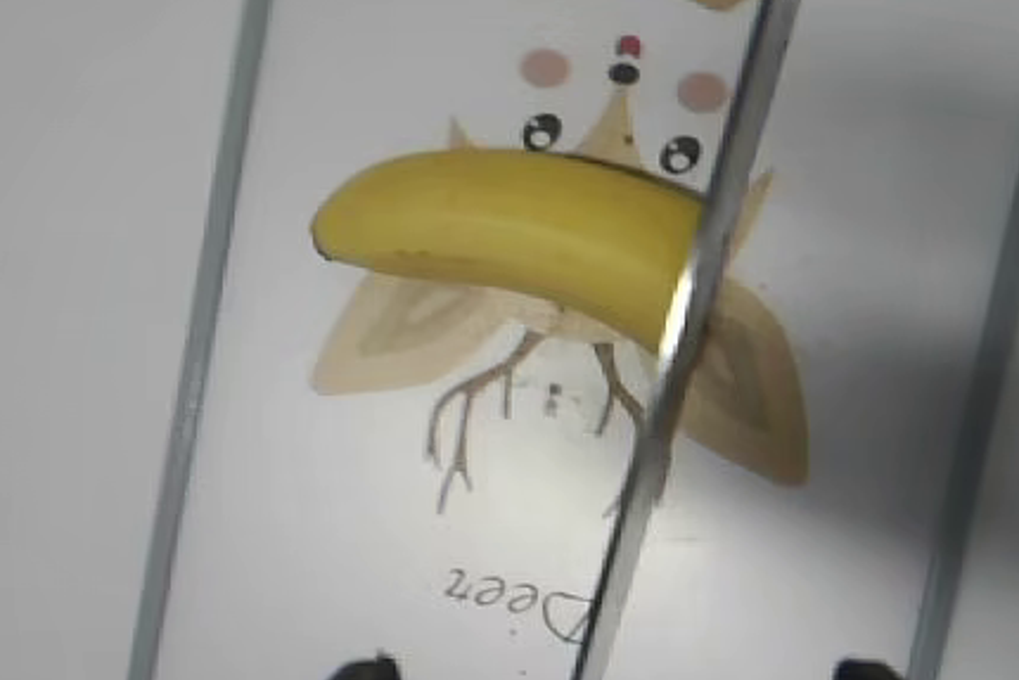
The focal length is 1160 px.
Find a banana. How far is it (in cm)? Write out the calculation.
Position in the image: (591, 238)
Endpoints: (352, 178), (680, 272)
Size in pixels = sqrt((680 - 352)^2 + (272 - 178)^2) = 341 px
Actual size: about 8.6 cm
Distance from the camera = focal length * actual size / size in pixels = 1160 * 8.6 / 341 = 29.3 cm
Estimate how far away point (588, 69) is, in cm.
30.7
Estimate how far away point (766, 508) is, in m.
0.311
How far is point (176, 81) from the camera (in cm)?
32.8
